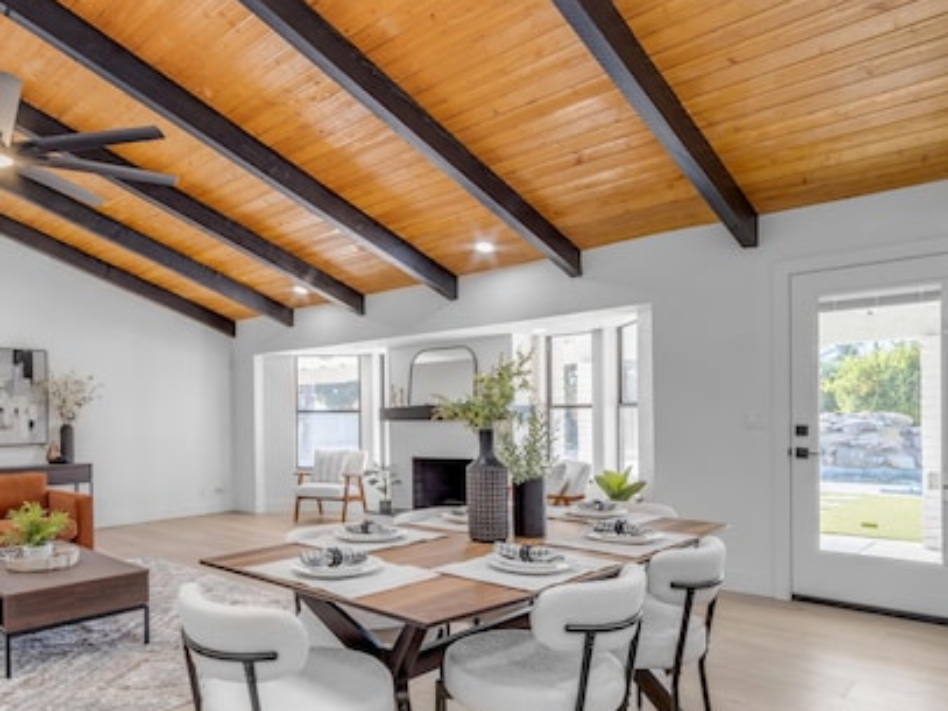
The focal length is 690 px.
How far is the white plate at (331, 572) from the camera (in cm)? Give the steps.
Edges: (289, 570), (384, 567)
True size ~ 27.2 cm
Apparent size = sqrt((384 - 289)**2 + (570 - 567)**2) = 95 px
Distance = focal length * true size / apparent size = 690 * 27.2 / 95 = 197.6 cm
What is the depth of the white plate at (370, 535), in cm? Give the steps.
Edges: (335, 534), (406, 534)
True size ~ 25.4 cm
Apparent size = 406 - 335 = 71 px
Distance = focal length * true size / apparent size = 690 * 25.4 / 71 = 246.8 cm
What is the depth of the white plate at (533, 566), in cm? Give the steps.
Edges: (489, 564), (570, 566)
True size ~ 23.9 cm
Apparent size = sqrt((570 - 489)**2 + (566 - 564)**2) = 81 px
Distance = focal length * true size / apparent size = 690 * 23.9 / 81 = 203.6 cm
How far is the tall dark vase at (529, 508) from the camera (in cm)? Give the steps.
Edges: (529, 478), (529, 538)
True size ~ 22.6 cm
Apparent size = 538 - 478 = 60 px
Distance = focal length * true size / apparent size = 690 * 22.6 / 60 = 259.9 cm
